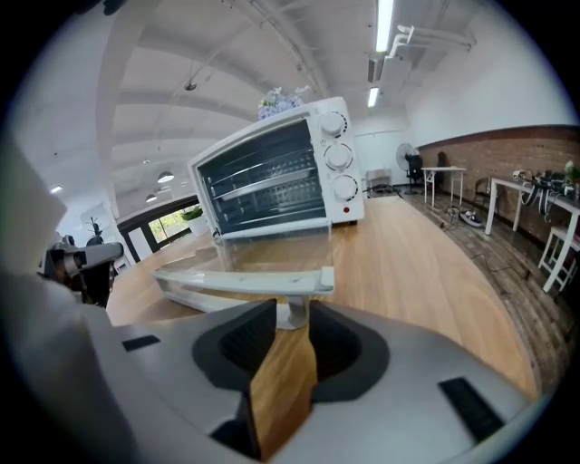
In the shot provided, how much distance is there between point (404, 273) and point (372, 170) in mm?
5912

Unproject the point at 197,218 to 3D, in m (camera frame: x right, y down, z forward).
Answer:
(-0.513, -0.077, 0.637)

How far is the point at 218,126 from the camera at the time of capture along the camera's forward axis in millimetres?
3984

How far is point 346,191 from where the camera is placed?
24.9 cm

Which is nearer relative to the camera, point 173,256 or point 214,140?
point 173,256

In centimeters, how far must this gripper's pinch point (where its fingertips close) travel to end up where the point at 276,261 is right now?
13.4

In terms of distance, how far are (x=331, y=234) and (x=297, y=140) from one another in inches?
8.64

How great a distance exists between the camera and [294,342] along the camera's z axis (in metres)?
0.102

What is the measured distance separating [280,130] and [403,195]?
4942 millimetres

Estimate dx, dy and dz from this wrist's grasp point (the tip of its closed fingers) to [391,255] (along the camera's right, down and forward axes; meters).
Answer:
(0.153, -0.020, 0.071)

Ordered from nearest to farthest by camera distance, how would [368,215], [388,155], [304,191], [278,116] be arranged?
[278,116] → [304,191] → [368,215] → [388,155]

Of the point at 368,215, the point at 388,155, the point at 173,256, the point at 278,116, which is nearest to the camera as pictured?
the point at 278,116

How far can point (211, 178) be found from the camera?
0.342 metres

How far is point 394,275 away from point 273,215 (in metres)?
0.299

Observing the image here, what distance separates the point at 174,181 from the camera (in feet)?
18.663

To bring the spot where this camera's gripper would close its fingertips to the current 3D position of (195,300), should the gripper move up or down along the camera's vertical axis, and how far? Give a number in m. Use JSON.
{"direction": "down", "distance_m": 0.044}

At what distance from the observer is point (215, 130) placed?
4.093m

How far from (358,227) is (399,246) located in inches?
4.68

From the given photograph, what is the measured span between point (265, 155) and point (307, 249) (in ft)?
0.773

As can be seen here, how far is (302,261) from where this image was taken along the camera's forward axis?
0.219m

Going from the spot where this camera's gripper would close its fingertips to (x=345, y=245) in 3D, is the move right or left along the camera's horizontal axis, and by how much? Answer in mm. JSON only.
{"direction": "right", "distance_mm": 103}

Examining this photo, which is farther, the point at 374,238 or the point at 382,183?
the point at 382,183

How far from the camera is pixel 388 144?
4238 millimetres

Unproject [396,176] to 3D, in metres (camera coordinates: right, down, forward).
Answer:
(4.244, -2.354, 4.602)

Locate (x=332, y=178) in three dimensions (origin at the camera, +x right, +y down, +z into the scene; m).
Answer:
(0.076, -0.107, 0.252)

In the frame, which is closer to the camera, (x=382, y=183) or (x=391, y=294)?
(x=391, y=294)

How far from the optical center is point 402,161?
3.605 meters
